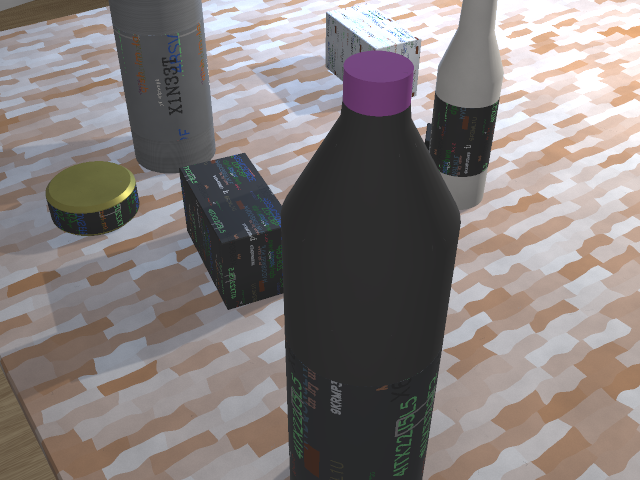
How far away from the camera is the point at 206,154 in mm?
826

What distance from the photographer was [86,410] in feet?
1.877

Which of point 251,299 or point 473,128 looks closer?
point 251,299

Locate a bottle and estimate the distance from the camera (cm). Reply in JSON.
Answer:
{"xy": [366, 285], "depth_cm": 34.8}

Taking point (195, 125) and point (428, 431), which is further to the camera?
point (195, 125)

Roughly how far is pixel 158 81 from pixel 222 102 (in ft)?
0.632

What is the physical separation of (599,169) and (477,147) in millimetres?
183

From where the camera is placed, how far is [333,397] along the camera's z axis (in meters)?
0.402

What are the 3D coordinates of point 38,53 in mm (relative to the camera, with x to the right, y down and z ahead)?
(-381, -252, 1040)

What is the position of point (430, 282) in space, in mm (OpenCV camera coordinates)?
(52, 20, 359)

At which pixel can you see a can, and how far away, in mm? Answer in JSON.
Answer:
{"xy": [92, 198], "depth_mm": 721}

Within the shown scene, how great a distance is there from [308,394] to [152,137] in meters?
0.453

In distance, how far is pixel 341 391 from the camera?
397 millimetres

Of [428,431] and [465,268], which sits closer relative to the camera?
[428,431]

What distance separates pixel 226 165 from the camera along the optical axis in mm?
696

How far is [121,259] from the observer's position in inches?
27.83

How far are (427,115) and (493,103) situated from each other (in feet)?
0.709

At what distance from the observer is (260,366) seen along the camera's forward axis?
1.989 feet

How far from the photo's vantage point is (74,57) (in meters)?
1.031
